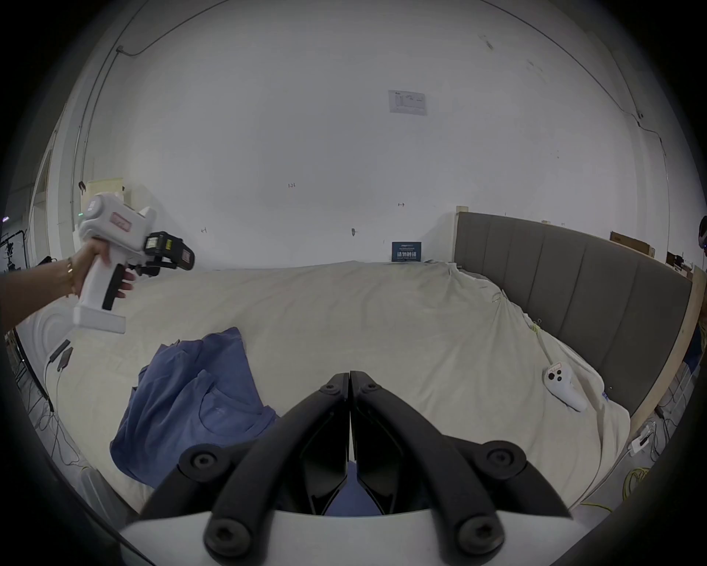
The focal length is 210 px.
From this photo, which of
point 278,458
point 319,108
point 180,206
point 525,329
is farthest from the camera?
point 180,206

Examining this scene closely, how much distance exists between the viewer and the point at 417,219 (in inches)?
44.41

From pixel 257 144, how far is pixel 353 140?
0.556 metres

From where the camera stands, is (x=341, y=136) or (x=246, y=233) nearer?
(x=341, y=136)

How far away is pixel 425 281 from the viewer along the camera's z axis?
2.706ft

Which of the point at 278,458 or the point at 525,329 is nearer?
the point at 278,458

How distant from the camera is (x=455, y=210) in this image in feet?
3.622

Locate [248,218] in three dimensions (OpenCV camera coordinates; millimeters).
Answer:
(-628, -386, 1109)

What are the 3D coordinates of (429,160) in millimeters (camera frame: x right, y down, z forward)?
(431, -694, 1006)

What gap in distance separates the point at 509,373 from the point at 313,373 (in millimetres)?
415

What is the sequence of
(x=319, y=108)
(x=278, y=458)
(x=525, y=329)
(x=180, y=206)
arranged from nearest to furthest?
(x=278, y=458) → (x=525, y=329) → (x=319, y=108) → (x=180, y=206)

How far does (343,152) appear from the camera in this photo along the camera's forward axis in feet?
3.268

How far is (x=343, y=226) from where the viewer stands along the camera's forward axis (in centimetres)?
113.9

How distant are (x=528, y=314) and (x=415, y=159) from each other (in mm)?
958

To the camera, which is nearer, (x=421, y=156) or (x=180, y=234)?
(x=421, y=156)

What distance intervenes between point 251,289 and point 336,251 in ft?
1.793

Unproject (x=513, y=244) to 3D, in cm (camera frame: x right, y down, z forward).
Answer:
(55.3, -13.7, 58.3)

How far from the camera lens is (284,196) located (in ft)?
3.526

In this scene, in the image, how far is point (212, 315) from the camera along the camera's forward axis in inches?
23.50

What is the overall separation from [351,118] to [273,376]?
4.042ft

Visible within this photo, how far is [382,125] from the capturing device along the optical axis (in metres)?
0.936

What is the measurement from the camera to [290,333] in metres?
0.526

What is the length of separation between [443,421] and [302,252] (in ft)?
3.579
